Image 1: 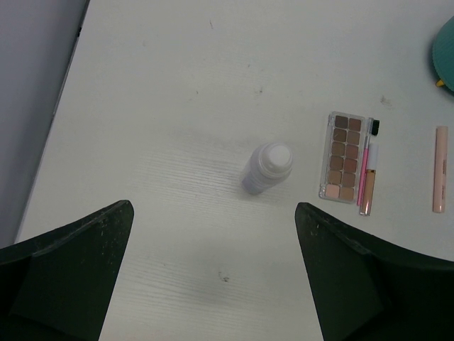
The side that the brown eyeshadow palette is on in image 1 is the right.
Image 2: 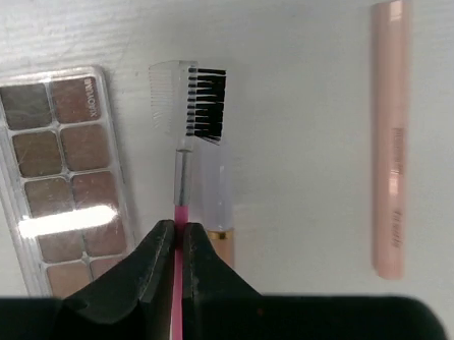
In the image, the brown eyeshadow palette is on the left.
